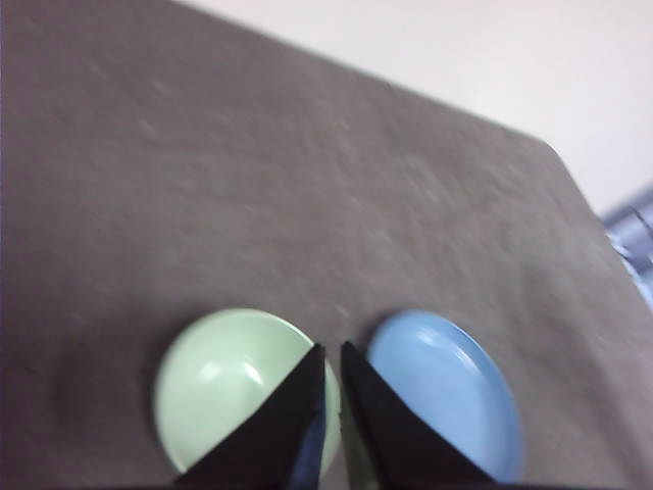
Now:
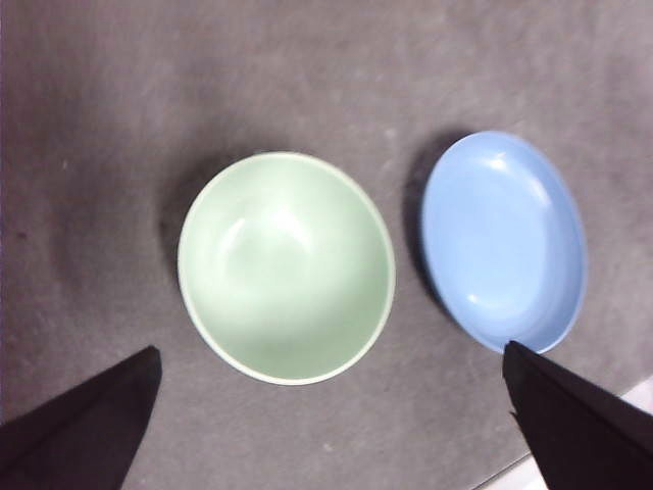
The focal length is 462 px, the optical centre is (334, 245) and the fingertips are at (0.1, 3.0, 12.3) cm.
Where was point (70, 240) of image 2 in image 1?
[69, 377]
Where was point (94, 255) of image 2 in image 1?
[85, 391]
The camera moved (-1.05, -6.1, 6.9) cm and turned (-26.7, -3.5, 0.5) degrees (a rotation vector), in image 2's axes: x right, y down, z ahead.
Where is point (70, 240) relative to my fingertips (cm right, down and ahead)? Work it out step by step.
In image 1: (69, 377)
Lens distortion: small
With the camera's turn undone = (69, 377) rotated by (26.7, 3.5, -0.5) degrees = (111, 159)
Shift in y = 159 - 240 = -81 px
Pixels from centre = 159 - 245 = -86 px
Depth = (focal length * move down - pixels from centre * move ahead) / shift = (462 * (-6.1) - (-86) * 6.9) / (-81) = (-2818.2 - (-593.4)) / (-81) = -2224.8 / (-81) = 27.5 cm
Right of the camera ~ -15.5 cm
Down from the camera ~ -0.3 cm
From the fingertips = (right, down, depth) - fingertips = (-15.5, -0.3, 27.5) - (0.1, 3.0, 12.3) = (-15.6, -3.3, 15.2) cm
Between the fingers? no
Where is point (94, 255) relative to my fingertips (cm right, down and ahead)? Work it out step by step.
In image 1: (85, 391)
Lens distortion: small
With the camera's turn undone = (85, 391) rotated by (26.7, 3.5, -0.5) degrees = (129, 171)
Shift in y = 171 - 255 = -84 px
Pixels from centre = 171 - 245 = -74 px
Depth = (focal length * move down - pixels from centre * move ahead) / shift = (462 * (-6.1) - (-74) * 6.9) / (-84) = (-2818.2 - (-510.6)) / (-84) = -2307.6 / (-84) = 27.5 cm
Right of the camera = (x - centre x) * depth / focal length = (94 - 334) * 27.5 / 462 = -14.3 cm
Down from the camera = (y - centre y) * depth / focal length = (255 - 245) * 27.5 / 462 = 0.6 cm
From the fingertips = (right, down, depth) - fingertips = (-14.3, 0.6, 27.5) - (0.1, 3.0, 12.3) = (-14.4, -2.4, 15.2) cm
Between the fingers? no
